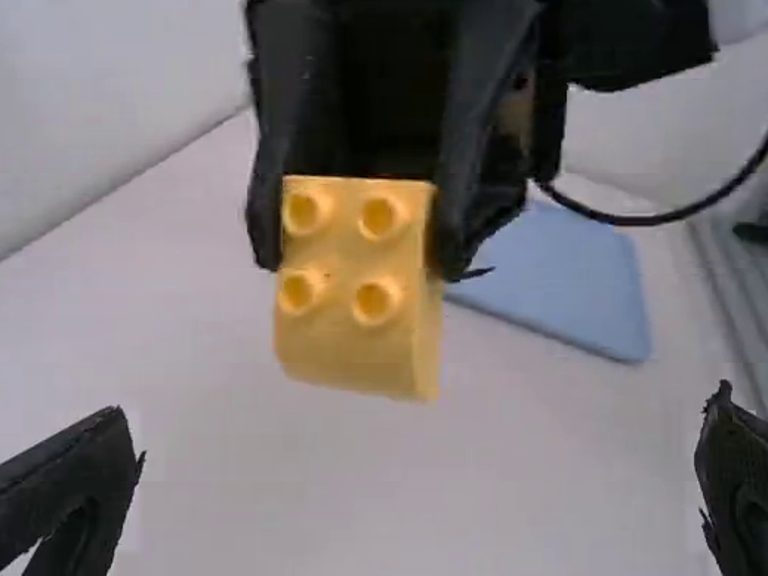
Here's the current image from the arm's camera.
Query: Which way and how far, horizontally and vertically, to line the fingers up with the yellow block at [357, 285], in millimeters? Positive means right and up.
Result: -12, +12
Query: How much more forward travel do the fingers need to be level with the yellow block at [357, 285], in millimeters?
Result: 27
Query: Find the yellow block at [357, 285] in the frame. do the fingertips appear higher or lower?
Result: lower
